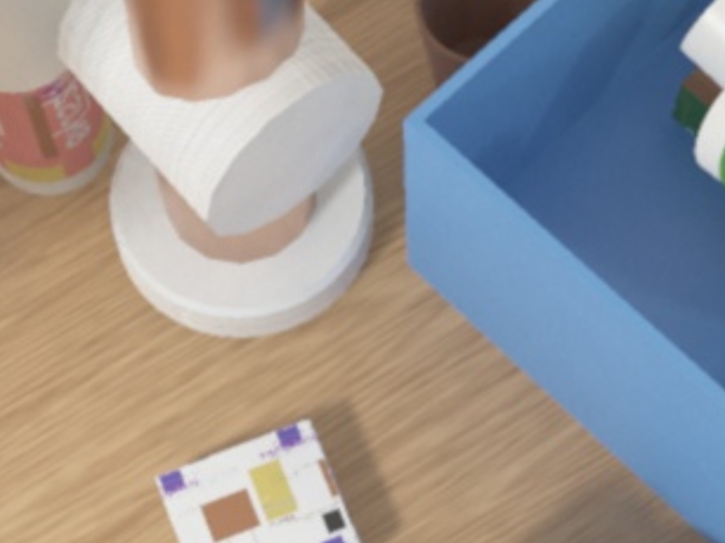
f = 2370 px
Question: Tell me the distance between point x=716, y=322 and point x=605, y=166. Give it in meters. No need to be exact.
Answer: 0.1 metres

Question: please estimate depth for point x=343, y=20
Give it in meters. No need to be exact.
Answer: 1.3 metres

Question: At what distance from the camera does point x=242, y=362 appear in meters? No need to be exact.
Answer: 1.2 metres

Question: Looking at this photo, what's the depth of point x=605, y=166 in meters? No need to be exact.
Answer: 1.3 metres

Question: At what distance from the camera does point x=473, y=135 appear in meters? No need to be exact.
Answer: 1.2 metres

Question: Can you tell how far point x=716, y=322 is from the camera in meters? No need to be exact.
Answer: 1.2 metres

